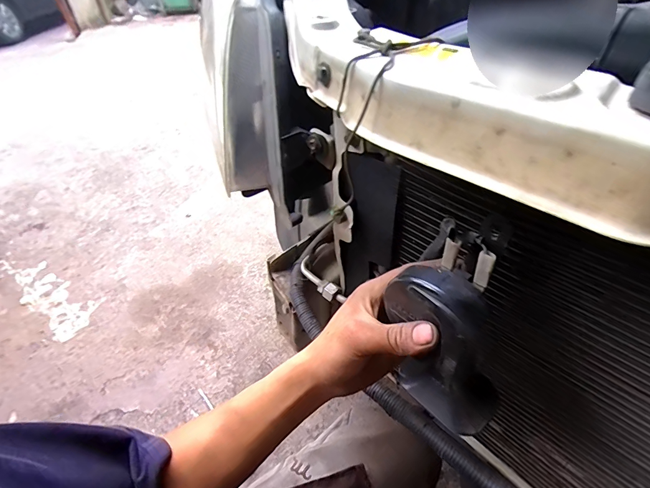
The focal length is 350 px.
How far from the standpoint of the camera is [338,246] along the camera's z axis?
0.435 meters

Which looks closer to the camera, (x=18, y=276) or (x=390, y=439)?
(x=390, y=439)

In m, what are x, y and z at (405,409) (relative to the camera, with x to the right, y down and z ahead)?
(0.080, 0.163, 0.344)

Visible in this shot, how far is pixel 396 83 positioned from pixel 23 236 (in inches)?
69.45

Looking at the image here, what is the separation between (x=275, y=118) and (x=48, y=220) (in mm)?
1685

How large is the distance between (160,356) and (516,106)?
108.1cm

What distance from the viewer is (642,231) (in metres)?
0.161

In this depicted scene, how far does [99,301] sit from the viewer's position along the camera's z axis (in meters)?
1.180

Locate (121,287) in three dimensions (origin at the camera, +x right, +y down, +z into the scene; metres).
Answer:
(-0.717, 0.153, 1.230)

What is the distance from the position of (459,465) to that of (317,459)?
0.241 metres

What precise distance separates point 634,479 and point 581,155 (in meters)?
0.355

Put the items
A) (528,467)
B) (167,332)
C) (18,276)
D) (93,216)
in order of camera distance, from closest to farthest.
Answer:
(528,467)
(167,332)
(18,276)
(93,216)

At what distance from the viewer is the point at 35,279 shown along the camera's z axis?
4.137 ft

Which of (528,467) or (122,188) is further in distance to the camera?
(122,188)

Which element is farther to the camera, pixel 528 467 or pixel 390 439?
pixel 390 439

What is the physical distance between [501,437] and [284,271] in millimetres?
352

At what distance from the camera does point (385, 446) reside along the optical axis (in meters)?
0.503

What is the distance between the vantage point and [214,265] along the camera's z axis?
4.284ft

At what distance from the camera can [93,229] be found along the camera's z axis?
60.42 inches

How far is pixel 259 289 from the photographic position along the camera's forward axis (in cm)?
120.1

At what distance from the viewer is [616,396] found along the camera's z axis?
301 millimetres

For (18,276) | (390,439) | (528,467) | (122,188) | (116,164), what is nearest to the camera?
(528,467)

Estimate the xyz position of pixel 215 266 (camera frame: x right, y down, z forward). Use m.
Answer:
(-0.411, 0.085, 1.302)
